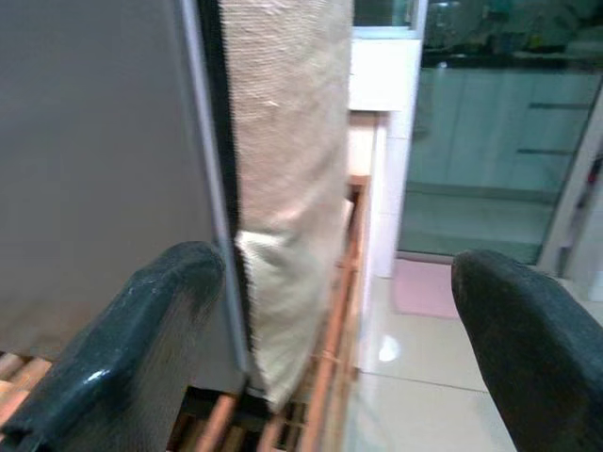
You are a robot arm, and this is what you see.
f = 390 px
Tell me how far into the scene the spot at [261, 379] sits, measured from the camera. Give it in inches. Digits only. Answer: 10.0
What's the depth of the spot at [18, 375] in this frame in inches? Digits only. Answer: 13.1
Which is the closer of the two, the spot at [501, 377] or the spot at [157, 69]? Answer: spot at [501, 377]
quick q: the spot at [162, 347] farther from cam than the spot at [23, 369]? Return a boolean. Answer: false
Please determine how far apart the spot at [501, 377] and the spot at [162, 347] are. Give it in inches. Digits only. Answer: 2.6
